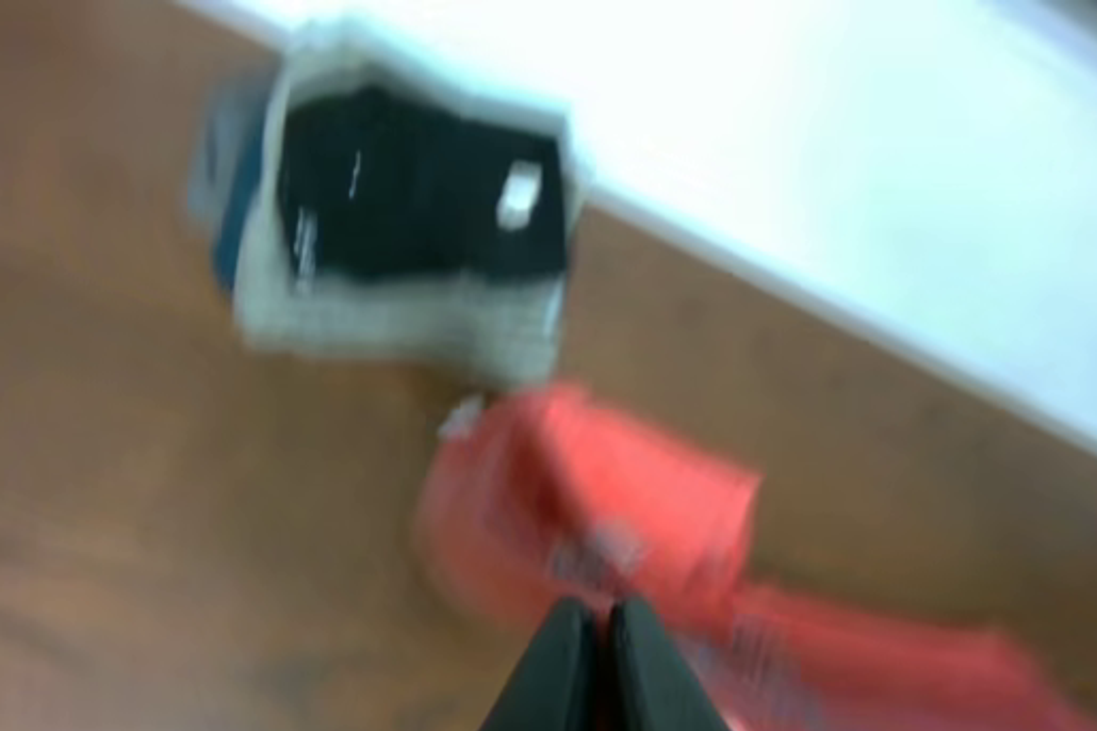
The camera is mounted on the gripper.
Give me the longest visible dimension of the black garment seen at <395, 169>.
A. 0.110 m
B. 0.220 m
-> B.
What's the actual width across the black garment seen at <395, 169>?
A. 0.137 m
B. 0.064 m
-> A.
